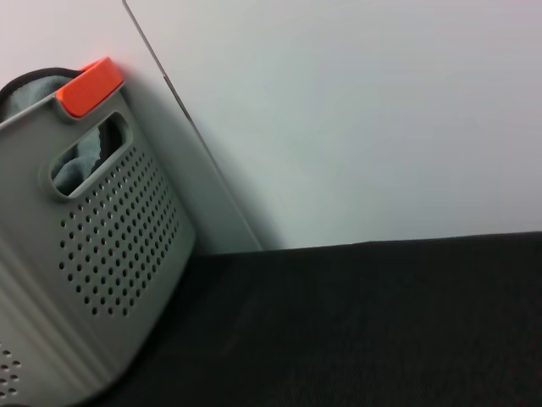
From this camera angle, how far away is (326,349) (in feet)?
1.091

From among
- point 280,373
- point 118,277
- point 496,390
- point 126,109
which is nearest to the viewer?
point 496,390

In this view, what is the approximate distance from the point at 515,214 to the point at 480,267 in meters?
0.130

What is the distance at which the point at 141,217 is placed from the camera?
43.9 cm

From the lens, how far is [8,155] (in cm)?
32.0

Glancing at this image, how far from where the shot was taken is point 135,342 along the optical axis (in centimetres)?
39.3

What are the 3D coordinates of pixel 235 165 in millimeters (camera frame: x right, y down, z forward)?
(-40, -39, 500)

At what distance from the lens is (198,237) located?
0.562 m

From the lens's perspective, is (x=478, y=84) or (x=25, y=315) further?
(x=478, y=84)

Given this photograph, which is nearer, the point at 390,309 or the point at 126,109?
the point at 390,309

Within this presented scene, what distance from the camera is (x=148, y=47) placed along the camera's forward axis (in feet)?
1.513

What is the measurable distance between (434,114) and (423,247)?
0.114m

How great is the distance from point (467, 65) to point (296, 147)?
157mm

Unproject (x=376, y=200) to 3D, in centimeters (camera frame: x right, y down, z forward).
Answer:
(9.3, -0.4, 47.6)

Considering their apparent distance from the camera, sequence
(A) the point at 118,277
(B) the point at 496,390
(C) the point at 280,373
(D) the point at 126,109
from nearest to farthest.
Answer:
(B) the point at 496,390, (C) the point at 280,373, (A) the point at 118,277, (D) the point at 126,109

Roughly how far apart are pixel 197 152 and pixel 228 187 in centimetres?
4.7

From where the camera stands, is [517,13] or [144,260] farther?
[144,260]

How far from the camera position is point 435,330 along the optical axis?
0.313 meters

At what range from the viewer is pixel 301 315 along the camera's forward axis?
371mm

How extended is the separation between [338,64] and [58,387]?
12.54 inches

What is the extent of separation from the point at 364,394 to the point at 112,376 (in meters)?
0.183

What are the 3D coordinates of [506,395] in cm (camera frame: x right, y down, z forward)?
(11.5, 9.5, 25.9)

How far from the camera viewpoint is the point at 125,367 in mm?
379
